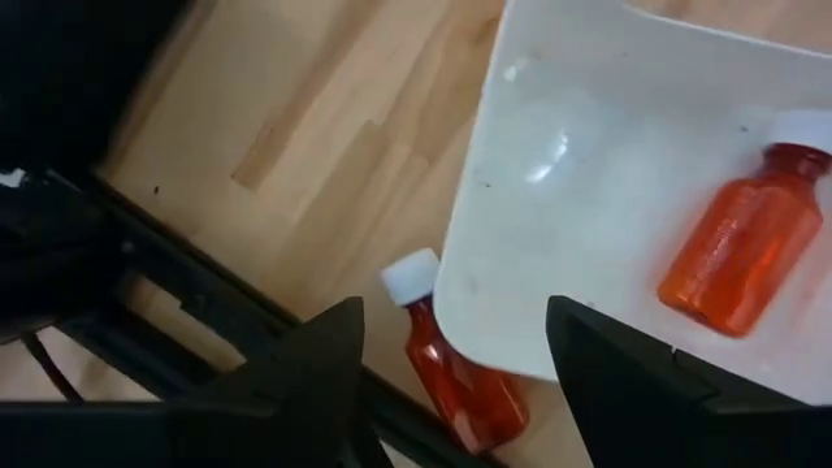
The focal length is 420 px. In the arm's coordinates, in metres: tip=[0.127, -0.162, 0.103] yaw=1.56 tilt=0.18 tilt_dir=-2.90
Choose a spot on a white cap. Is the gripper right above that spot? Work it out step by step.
White cap: at (408, 277)
Going straight down, the gripper lands at: (449, 235)
Gap right in the image ≈ -0.022 m
Gap up in the image ≈ -0.019 m
Image right, in the arm's axes = (cos(yaw), sin(yaw)) = (cos(1.56), sin(1.56)) = (0.011, 1.000)
Image up, in the arm's axes = (-sin(yaw), cos(yaw)) = (-1.000, 0.011)
Move = gap right × image right + gap up × image up = -0.022 × (0.011, 1.000) + (-0.019) × (-1.000, 0.011) = (0.019, -0.022) m
New position = tip + move = (0.127, -0.162) + (0.019, -0.022) = (0.146, -0.184) m
Distance to move = √(0.019² + (-0.022)²) = 0.029 m
Lined up (within 0.02 m)? 0.029 ≥ 0.02, so no
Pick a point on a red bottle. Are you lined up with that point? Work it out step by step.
Red bottle: at (477, 402)
Going straight down, the gripper lands at: (449, 235)
Gap right in the image ≈ 0.015 m
Gap up in the image ≈ -0.085 m
Image right, in the arm's axes = (cos(yaw), sin(yaw)) = (cos(1.56), sin(1.56)) = (0.011, 1.000)
Image up, in the arm's axes = (-sin(yaw), cos(yaw)) = (-1.000, 0.011)
Move = gap right × image right + gap up × image up = 0.015 × (0.011, 1.000) + (-0.085) × (-1.000, 0.011) = (0.085, 0.014) m
New position = tip + move = (0.127, -0.162) + (0.085, 0.014) = (0.212, -0.148) m
Distance to move = √(0.085² + 0.014²) = 0.086 m
Lined up (within 0.02 m)? 0.086 ≥ 0.02, so no
